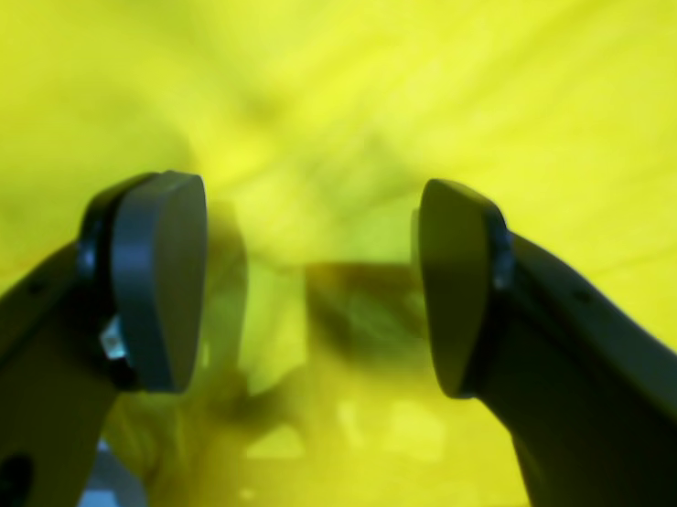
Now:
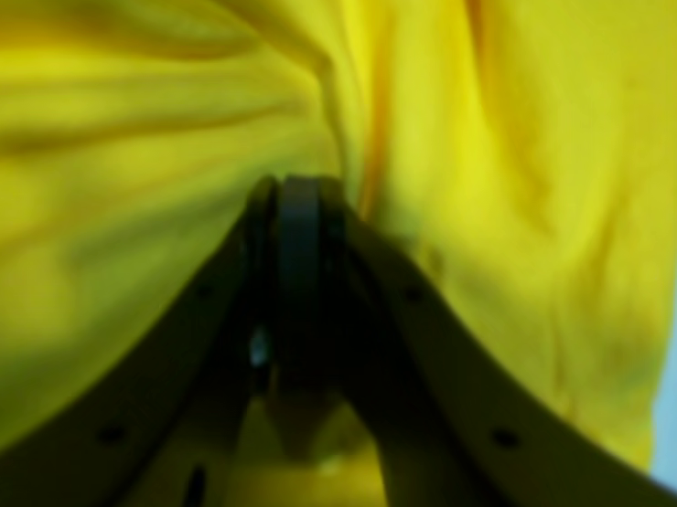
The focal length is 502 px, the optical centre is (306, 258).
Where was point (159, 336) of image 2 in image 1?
on the gripper
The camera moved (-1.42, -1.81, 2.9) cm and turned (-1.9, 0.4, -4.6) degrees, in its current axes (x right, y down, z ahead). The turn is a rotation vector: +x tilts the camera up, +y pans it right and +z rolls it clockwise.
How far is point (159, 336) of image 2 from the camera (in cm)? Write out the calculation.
In image 1: it moves with the camera, so can't triangulate
Estimated depth ≈ 7.5 cm
